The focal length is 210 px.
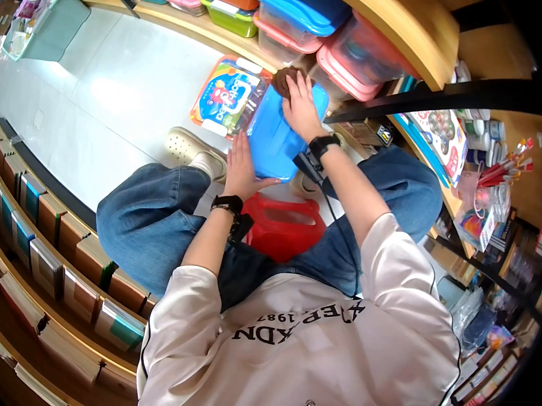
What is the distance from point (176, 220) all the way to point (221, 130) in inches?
12.99

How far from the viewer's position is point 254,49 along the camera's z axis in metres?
0.512

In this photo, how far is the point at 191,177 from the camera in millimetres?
457

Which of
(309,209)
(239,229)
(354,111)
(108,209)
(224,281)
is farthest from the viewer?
(309,209)

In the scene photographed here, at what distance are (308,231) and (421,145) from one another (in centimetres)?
38.4

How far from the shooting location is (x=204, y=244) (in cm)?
32.1

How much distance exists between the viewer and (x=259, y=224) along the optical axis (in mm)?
560

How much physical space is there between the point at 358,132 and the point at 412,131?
0.208 meters

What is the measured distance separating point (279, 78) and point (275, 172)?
21.7 centimetres

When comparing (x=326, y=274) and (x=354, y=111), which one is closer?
(x=326, y=274)

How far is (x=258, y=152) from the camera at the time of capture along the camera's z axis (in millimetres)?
448

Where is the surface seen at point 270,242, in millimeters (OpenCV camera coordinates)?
(1, 100, 518)

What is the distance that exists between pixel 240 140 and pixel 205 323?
0.358 metres

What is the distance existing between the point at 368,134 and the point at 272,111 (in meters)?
0.287

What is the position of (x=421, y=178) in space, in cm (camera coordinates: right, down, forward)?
(29.0, -4.5, 31.9)

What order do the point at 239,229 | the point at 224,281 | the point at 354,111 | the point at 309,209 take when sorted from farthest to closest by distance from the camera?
the point at 309,209 → the point at 354,111 → the point at 239,229 → the point at 224,281

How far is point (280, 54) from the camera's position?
51.2 centimetres

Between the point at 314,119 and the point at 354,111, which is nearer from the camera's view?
the point at 314,119

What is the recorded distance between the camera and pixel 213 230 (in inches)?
13.40

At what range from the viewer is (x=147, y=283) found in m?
0.298

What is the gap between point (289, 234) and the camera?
1.748 feet

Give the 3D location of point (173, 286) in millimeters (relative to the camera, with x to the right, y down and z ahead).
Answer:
(-134, 120, 254)

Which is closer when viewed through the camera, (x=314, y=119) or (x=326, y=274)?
(x=314, y=119)
